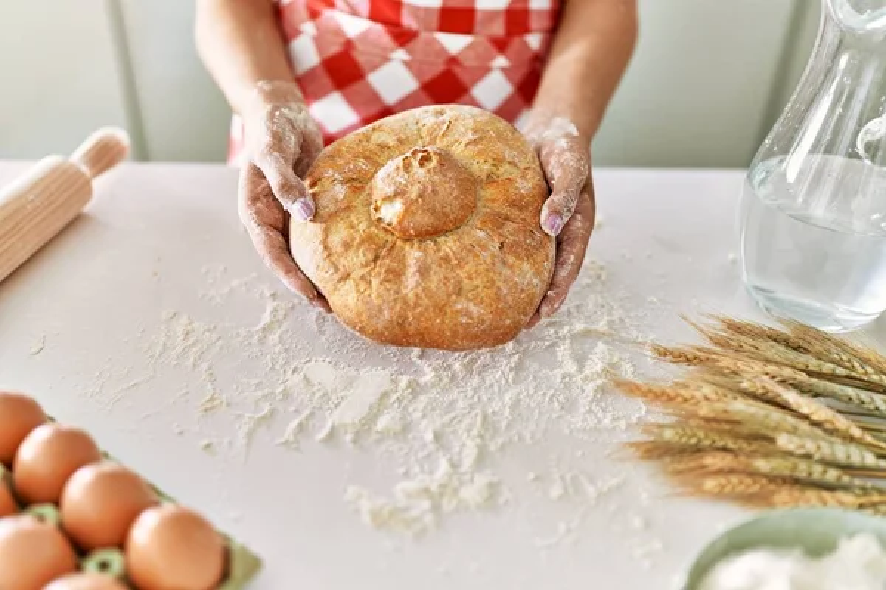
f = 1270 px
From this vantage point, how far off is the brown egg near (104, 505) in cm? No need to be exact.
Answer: 71 centimeters
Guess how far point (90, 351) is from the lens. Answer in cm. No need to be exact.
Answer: 93 centimeters
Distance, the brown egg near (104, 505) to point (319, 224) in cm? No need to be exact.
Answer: 28 centimeters
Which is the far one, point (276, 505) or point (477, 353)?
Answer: Point (477, 353)
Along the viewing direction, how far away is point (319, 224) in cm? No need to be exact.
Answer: 91 centimeters
